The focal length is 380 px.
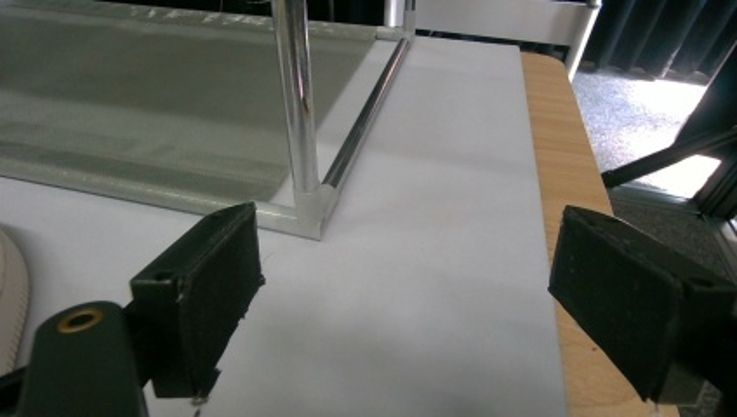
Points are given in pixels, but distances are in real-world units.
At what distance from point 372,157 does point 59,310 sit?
0.16m

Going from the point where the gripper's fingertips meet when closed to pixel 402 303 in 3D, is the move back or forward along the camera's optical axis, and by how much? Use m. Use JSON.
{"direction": "forward", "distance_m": 0.034}

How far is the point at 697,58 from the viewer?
151.9cm

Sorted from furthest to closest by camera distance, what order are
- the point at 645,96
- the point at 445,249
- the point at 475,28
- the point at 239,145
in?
the point at 645,96
the point at 475,28
the point at 239,145
the point at 445,249

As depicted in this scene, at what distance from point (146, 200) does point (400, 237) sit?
123mm

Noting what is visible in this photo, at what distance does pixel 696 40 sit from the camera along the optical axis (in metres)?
1.50

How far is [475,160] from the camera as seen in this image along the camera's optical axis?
22.0 centimetres

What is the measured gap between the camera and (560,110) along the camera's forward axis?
0.973 ft

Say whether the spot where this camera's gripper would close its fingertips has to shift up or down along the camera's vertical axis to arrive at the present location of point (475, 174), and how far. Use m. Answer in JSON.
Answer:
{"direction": "up", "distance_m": 0.025}

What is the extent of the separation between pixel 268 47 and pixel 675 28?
1792mm

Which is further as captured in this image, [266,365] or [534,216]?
[534,216]

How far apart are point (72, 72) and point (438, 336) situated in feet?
1.10

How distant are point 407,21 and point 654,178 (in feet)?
3.55

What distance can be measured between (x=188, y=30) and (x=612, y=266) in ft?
1.35

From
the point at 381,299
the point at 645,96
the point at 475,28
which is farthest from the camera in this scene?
the point at 645,96

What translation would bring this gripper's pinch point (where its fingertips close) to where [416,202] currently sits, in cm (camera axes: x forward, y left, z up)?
(7.8, -1.5, 0.9)

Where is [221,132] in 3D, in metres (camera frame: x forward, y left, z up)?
(0.229, 0.089, 0.046)

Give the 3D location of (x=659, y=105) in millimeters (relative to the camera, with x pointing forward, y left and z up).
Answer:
(1405, -1093, 386)

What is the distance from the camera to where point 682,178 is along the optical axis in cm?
108.0

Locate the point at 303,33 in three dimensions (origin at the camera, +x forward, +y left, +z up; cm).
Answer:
(11.7, 2.0, 5.4)

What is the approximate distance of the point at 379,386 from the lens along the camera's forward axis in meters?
0.12

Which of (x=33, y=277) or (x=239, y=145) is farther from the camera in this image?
(x=239, y=145)

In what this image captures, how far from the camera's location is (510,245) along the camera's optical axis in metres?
0.17

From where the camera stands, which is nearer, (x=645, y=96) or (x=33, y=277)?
(x=33, y=277)

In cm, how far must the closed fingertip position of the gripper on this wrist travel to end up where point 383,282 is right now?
4.7

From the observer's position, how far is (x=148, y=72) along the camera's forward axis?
29.4 cm

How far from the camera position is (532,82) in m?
0.33
